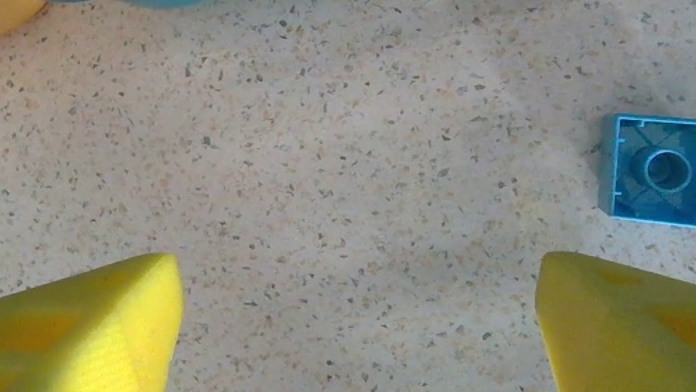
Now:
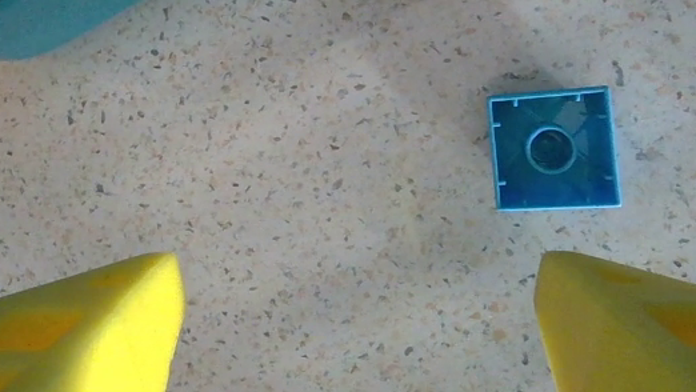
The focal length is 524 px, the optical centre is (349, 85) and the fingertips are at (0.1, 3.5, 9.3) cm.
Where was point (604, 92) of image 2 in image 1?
out of view
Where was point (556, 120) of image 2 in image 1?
[675, 145]
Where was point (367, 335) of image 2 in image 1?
[449, 315]
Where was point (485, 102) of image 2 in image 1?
[603, 119]
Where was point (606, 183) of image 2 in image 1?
out of view
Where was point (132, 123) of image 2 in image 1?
[249, 85]
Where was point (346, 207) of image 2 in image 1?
[448, 194]
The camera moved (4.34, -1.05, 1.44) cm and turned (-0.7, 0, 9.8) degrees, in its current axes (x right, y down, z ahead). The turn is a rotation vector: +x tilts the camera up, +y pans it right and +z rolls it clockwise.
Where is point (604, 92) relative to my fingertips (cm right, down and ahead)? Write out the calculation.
Same point in image 1: out of view, so can't triangulate
Depth by eye ≈ 13.5 cm
Right of the camera = (x − centre x) × depth / focal length = (604 − 349) × 13.5 / 524 = 6.6 cm
Down from the camera = (y − centre y) × depth / focal length = (92 − 85) × 13.5 / 524 = 0.2 cm
Offset = (right, down, depth) − fingertips = (6.6, 0.2, 13.5) − (0.1, 3.5, 9.3) = (6.5, -3.3, 4.2) cm
If I closed now, would that point be between the fingertips? no
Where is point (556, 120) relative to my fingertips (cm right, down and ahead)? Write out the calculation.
Same point in image 1: (675, 145)
Lens distortion: small
Without the rotation = (675, 145) rotated by (0.7, 0, -9.8) degrees = (680, 82)
Disparity in x = 680 − 556 = 124 px
Pixels from centre = 680 − 349 = 331 px
Depth = (focal length × move right − pixels from centre × move ahead) / disparity = (524 × 4.34 − 331 × 1.44) / 124 = (2274.16 − 476.64) / 124 = 1797.52 / 124 = 14.5 cm
Right of the camera = (x − centre x) × depth / focal length = (556 − 349) × 14.5 / 524 = 5.7 cm
Down from the camera = (y − centre y) × depth / focal length = (120 − 85) × 14.5 / 524 = 1.0 cm
Offset = (right, down, depth) − fingertips = (5.7, 1.0, 14.5) − (0.1, 3.5, 9.3) = (5.6, -2.5, 5.2) cm
If I closed now, would that point be between the fingertips? no
